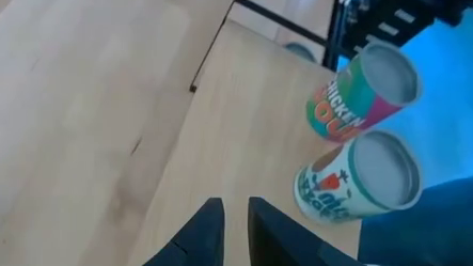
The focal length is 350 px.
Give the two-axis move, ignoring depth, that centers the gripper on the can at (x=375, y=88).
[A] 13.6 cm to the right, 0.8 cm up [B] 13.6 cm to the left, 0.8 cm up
A
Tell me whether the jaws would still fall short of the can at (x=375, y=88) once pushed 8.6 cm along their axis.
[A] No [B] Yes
B
